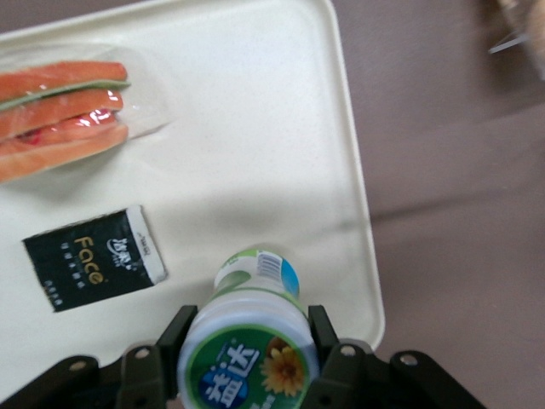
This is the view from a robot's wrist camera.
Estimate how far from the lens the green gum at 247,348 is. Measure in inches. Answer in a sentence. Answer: The green gum at 247,348 sits 4.6 in from the camera.
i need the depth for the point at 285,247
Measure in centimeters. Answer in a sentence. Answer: The z-distance from the camera to the point at 285,247 is 23.3 cm.
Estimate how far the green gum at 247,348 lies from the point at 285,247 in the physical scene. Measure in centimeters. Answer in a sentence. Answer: The vector from the point at 285,247 to the green gum at 247,348 has a length of 11.8 cm.
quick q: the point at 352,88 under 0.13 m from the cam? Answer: No.
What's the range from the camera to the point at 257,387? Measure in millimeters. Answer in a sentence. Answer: From where the picture was taken, the point at 257,387 is about 119 mm away.
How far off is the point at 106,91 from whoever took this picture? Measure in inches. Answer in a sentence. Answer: From the viewpoint of this photo, the point at 106,91 is 7.9 in away.
